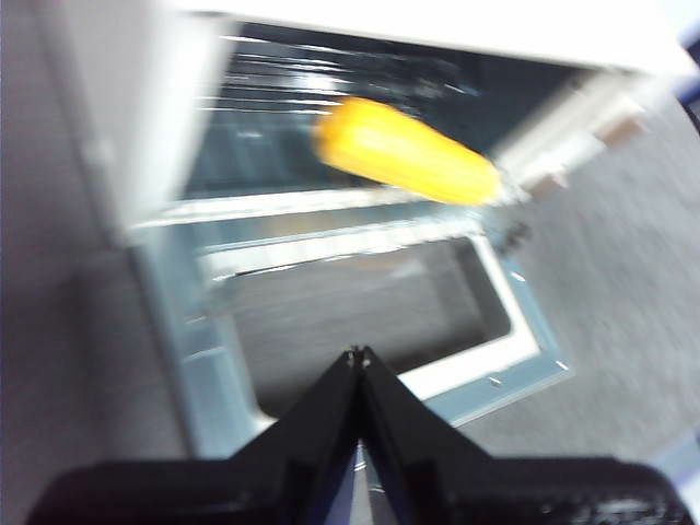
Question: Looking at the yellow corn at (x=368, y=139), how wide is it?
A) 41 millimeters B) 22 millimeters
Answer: A)

